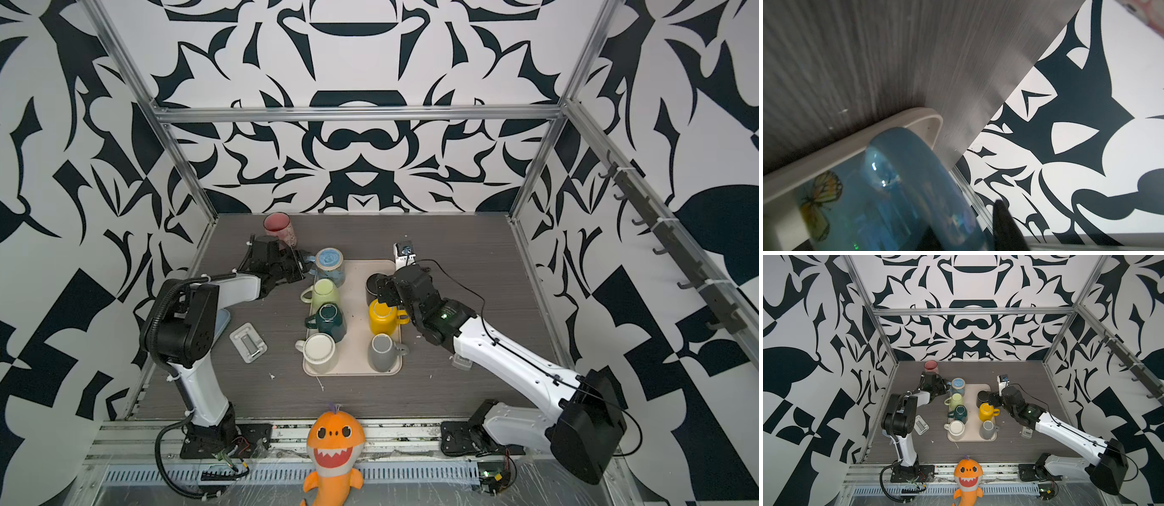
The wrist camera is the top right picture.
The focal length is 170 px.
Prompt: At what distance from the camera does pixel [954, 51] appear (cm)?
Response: 11.2 cm

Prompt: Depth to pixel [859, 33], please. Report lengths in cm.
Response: 6.4 cm

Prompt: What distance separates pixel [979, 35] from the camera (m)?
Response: 0.117 m

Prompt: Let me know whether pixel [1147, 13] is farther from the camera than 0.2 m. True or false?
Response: False

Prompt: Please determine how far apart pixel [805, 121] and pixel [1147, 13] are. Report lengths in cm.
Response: 16.7 cm

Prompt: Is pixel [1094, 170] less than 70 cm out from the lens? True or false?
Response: True

